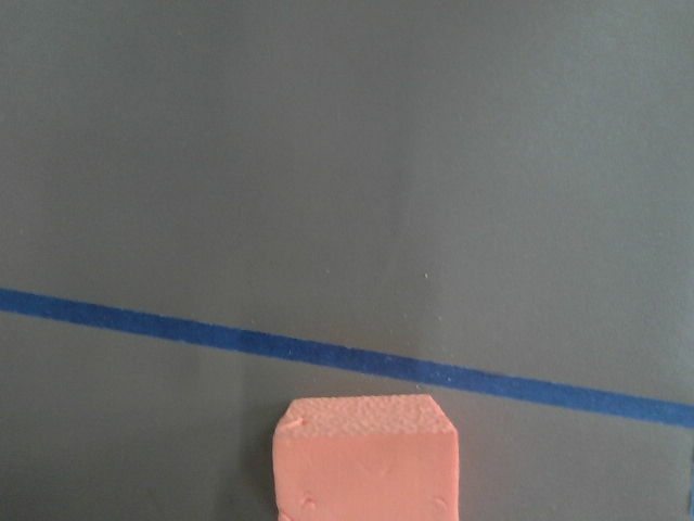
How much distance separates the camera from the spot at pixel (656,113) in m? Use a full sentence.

The spot at pixel (656,113) sits 0.225 m from the camera.

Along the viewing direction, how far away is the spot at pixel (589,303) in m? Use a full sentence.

The distance from the camera to the spot at pixel (589,303) is 0.218 m.

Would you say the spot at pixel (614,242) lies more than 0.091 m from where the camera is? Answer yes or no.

yes

